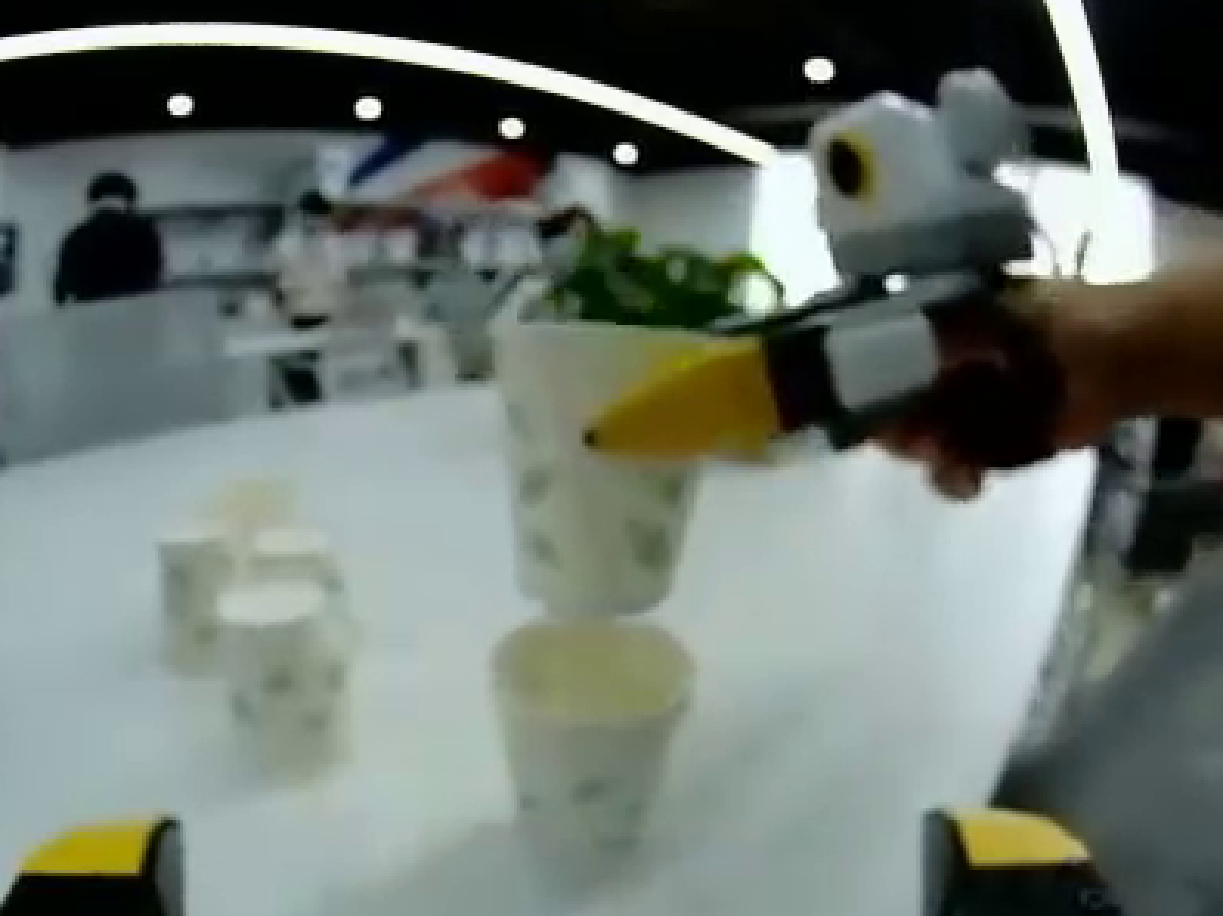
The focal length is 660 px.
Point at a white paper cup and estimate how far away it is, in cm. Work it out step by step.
Position in the image: (596, 694)
Edge pixels: (506, 748), (667, 748)
Apparent size = 667 - 506 = 161 px
Real size: about 5.4 cm
Depth = focal length * real size / apparent size = 660 * 5.4 / 161 = 22.1 cm
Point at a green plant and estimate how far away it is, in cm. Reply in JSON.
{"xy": [623, 283], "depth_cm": 76.0}
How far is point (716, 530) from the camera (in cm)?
60.5
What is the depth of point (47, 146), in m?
3.078
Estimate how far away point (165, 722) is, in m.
0.314
